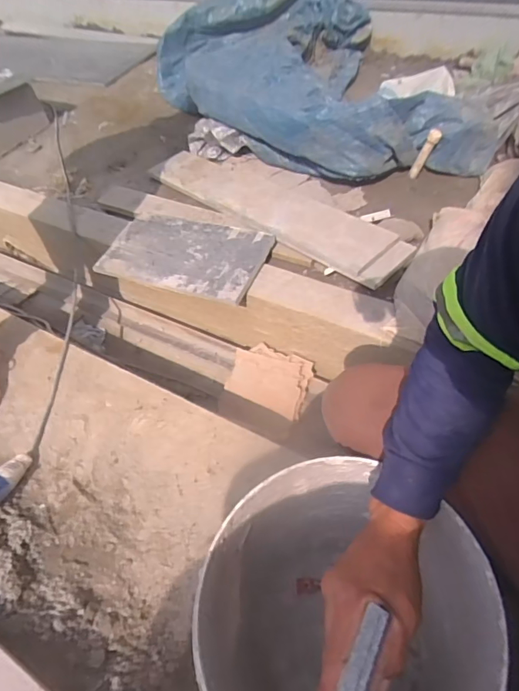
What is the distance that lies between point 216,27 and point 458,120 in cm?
130.1

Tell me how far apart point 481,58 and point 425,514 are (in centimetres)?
201.9

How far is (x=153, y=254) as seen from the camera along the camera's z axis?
122.1 centimetres

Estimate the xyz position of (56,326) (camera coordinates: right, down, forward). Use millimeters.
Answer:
(-655, -63, 1481)

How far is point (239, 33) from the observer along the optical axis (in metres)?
1.909

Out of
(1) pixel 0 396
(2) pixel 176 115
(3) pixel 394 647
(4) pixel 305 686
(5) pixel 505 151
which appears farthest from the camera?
(2) pixel 176 115

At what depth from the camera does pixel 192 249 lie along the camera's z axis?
1.206m

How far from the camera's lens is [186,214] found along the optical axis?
1.342 metres

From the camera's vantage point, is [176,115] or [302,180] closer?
[302,180]

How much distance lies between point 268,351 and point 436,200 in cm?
68.6

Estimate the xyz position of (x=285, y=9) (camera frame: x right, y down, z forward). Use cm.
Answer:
(12.0, -157.7, 207.0)

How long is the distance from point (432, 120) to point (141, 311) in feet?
3.373

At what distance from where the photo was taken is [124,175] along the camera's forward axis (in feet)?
5.174

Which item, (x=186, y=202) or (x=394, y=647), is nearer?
(x=394, y=647)

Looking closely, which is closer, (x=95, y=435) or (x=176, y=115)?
(x=95, y=435)

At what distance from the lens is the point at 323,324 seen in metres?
1.064

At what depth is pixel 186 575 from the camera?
78.9cm

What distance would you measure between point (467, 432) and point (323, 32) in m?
2.136

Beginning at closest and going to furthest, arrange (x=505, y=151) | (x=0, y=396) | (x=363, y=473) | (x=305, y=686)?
1. (x=363, y=473)
2. (x=305, y=686)
3. (x=0, y=396)
4. (x=505, y=151)

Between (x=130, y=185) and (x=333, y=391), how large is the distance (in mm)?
1237

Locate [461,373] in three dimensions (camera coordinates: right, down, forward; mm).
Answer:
(203, 28, 459)

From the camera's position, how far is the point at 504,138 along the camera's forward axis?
1.355 m

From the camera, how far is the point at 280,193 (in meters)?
1.328
